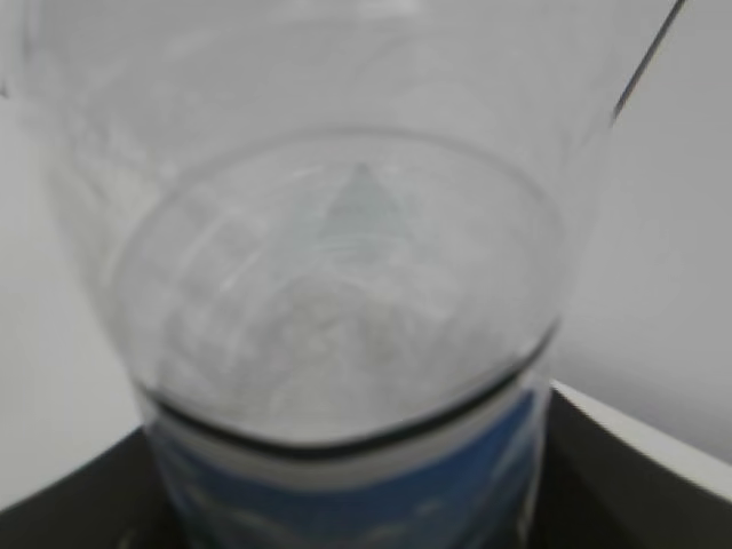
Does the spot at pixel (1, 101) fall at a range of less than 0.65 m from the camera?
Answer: Yes
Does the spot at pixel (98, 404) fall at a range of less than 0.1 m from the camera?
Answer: No
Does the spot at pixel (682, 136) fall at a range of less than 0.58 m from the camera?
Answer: Yes
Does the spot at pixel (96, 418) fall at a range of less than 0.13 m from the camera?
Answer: No
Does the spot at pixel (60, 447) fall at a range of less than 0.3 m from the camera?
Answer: Yes
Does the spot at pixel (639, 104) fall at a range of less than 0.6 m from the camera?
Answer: Yes
